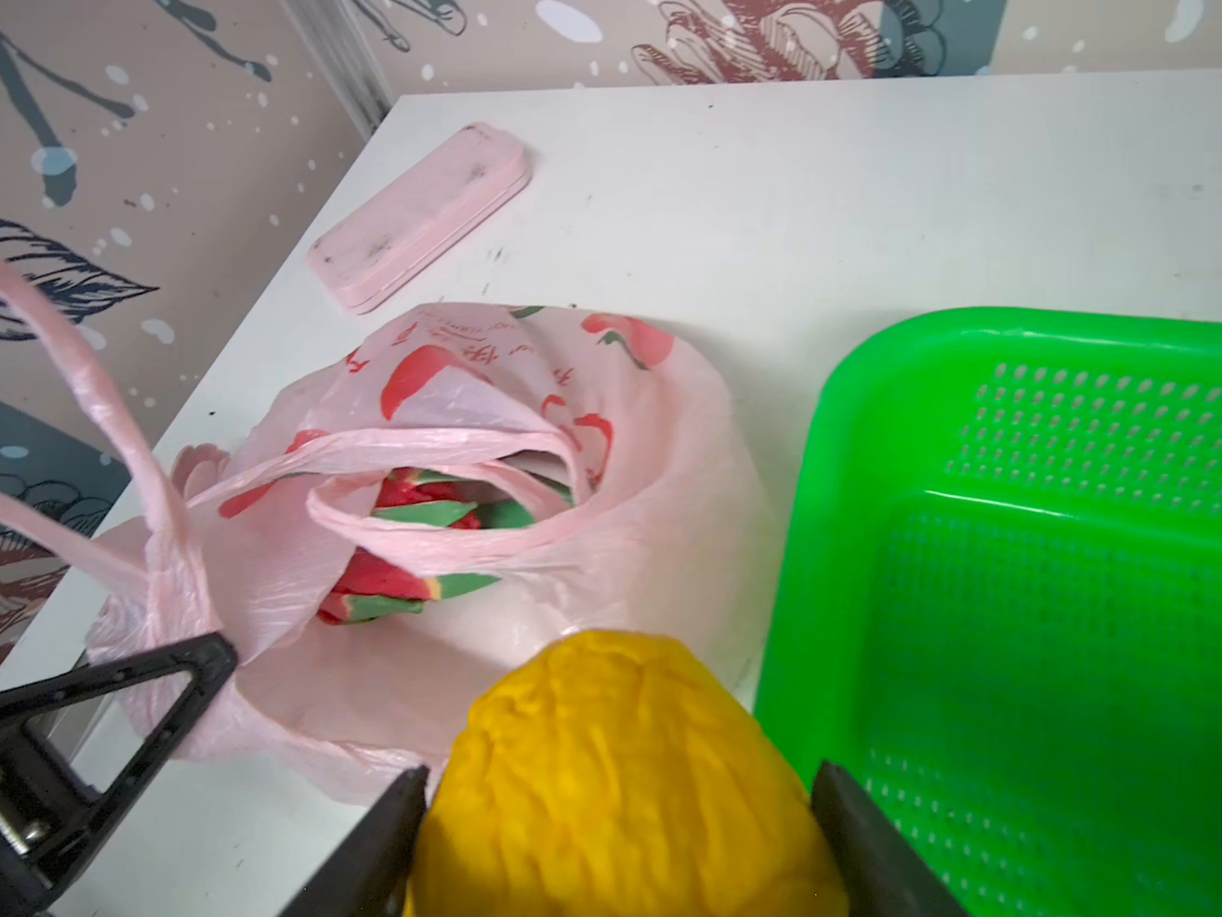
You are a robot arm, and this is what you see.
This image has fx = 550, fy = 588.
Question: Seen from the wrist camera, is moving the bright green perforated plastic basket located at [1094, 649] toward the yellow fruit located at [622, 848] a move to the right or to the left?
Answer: left

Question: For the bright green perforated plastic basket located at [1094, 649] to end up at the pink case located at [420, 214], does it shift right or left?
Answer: left

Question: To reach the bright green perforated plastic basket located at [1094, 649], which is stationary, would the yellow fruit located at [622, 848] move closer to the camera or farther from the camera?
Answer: farther

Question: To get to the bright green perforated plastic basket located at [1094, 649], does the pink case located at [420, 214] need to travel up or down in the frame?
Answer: down

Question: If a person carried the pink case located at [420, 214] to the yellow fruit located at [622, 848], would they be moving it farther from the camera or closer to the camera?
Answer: closer

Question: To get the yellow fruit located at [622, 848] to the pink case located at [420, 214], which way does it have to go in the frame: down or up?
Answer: up

